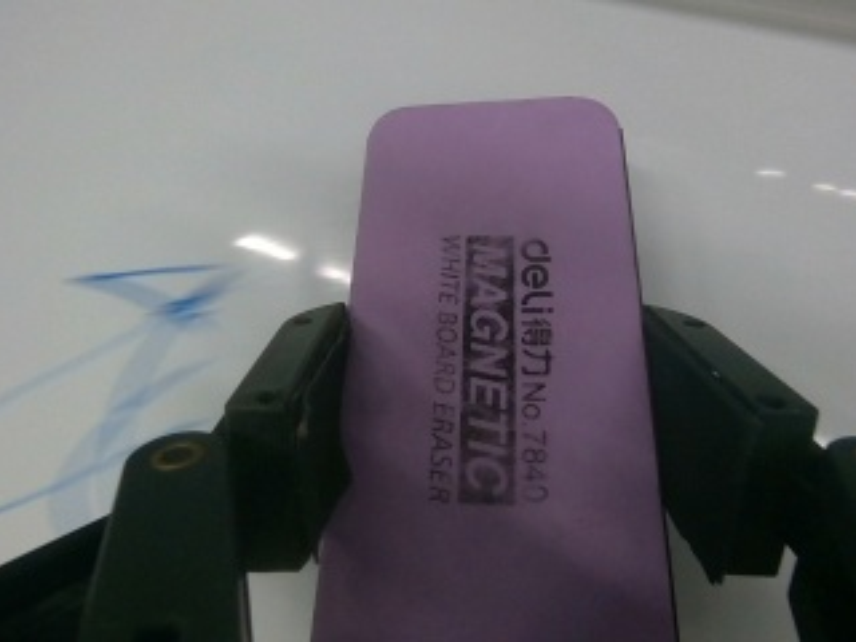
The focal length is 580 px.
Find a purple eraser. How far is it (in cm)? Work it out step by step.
Location: (493, 541)
Opposite edges: (349, 370), (643, 370)
Size in the image = 643 - 349 = 294 px
True size ≈ 4.3 cm
Depth = focal length * true size / size in the image = 580 * 4.3 / 294 = 8.5 cm
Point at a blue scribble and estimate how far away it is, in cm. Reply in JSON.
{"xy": [175, 314], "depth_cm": 14.0}
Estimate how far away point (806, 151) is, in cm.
14.1
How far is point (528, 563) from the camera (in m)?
0.08
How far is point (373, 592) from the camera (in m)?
0.08
